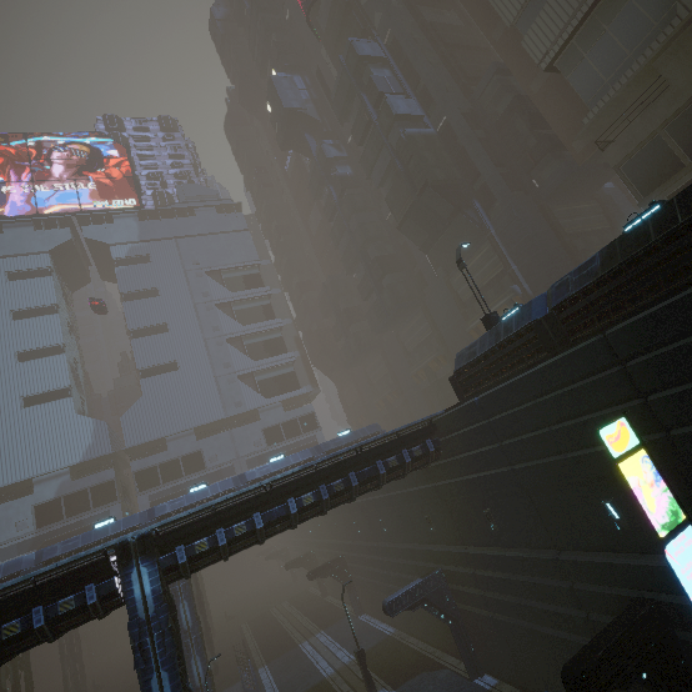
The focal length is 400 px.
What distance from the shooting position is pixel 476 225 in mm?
32117

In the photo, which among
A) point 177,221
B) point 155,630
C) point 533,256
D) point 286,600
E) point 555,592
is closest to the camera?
point 155,630

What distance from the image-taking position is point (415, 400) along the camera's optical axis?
48639mm

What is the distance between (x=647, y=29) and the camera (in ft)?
65.6

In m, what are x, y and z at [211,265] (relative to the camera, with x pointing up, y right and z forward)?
(13.03, -21.32, 63.99)

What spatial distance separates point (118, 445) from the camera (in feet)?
184

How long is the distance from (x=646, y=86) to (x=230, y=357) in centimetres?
5310

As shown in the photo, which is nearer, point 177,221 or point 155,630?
point 155,630

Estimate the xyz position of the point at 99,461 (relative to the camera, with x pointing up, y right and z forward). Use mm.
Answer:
(-14057, -30294, 51125)

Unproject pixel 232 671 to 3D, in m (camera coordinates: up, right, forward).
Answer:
(-27.95, -9.68, 36.30)

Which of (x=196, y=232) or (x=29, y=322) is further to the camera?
(x=196, y=232)

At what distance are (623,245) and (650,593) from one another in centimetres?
986

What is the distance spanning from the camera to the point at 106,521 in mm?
27345

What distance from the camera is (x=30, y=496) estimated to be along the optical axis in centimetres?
4627

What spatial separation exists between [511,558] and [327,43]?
5384cm

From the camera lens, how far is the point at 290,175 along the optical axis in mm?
67570

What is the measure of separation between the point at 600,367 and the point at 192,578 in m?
41.2

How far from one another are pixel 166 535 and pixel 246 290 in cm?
5316

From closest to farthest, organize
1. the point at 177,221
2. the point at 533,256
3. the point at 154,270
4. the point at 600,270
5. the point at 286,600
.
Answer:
the point at 600,270, the point at 533,256, the point at 286,600, the point at 154,270, the point at 177,221

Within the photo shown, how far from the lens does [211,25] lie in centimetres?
7171

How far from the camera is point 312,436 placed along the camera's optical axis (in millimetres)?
58158

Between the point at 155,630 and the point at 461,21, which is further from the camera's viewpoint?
the point at 461,21

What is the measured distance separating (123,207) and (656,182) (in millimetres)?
68128
